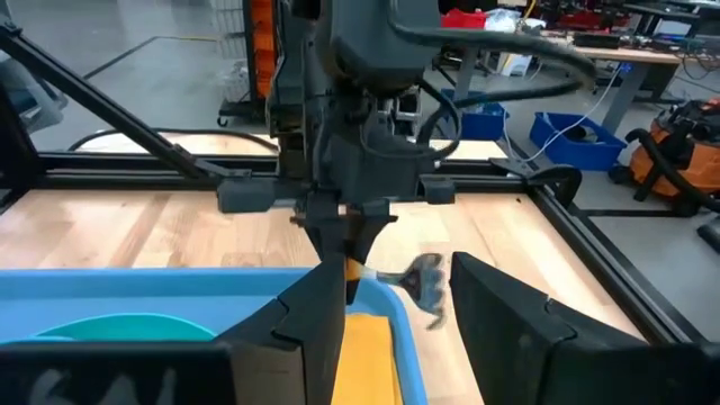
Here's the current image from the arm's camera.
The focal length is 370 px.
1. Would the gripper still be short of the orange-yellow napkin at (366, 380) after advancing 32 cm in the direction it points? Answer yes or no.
No.
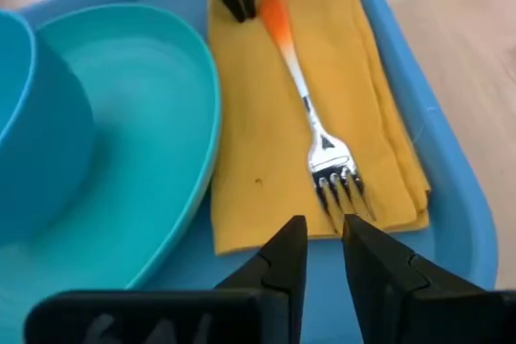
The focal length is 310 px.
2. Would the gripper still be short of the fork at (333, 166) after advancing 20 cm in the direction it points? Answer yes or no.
No.
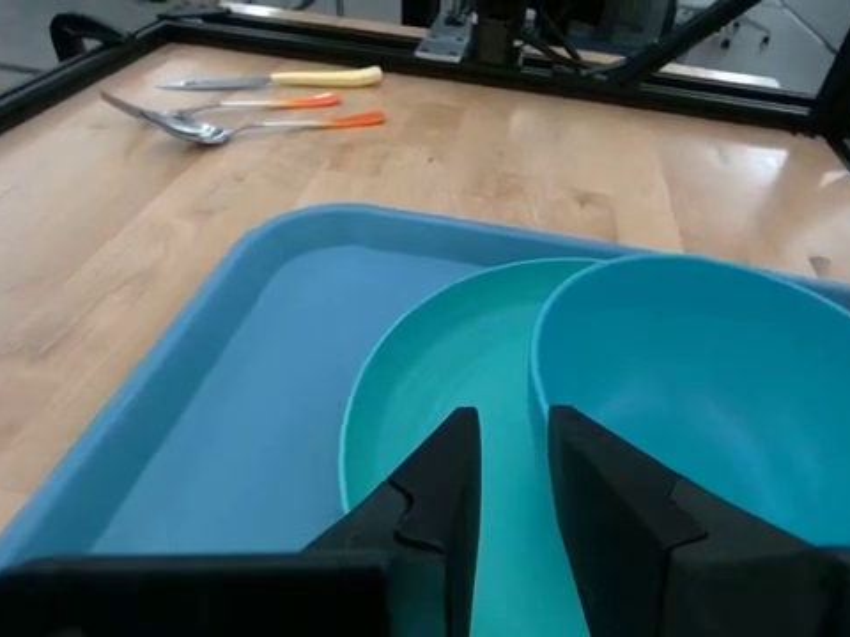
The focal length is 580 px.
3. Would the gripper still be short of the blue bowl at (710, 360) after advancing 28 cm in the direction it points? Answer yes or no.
No.
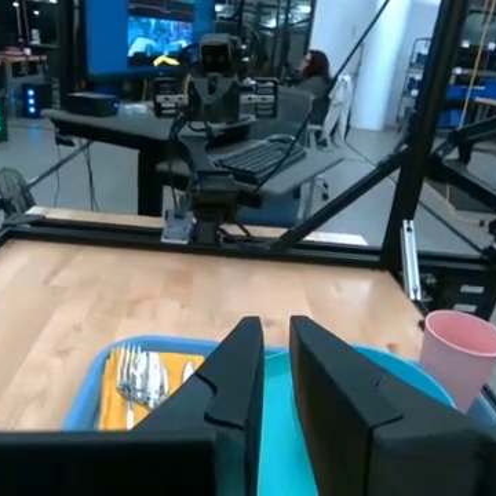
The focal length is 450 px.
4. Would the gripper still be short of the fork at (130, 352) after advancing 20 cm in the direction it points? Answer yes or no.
Yes.
